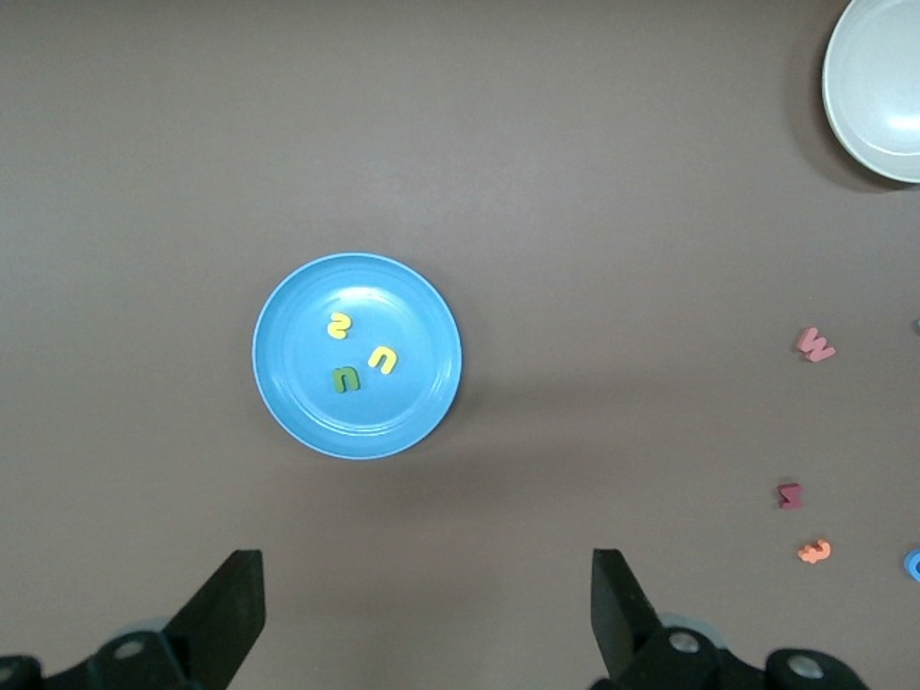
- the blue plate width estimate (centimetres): 20
